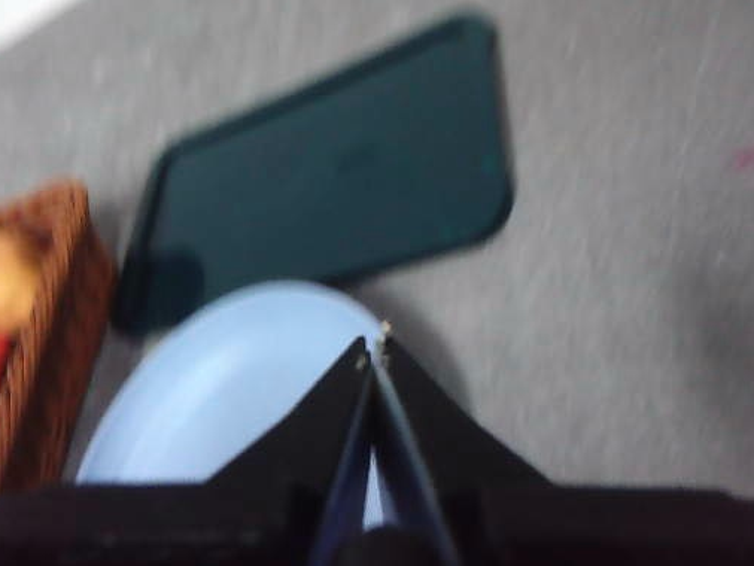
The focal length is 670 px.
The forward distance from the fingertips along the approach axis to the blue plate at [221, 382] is 188 millimeters.
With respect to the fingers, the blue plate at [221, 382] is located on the left.
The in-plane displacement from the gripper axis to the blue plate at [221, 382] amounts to 79 millimeters left and 128 millimeters down.
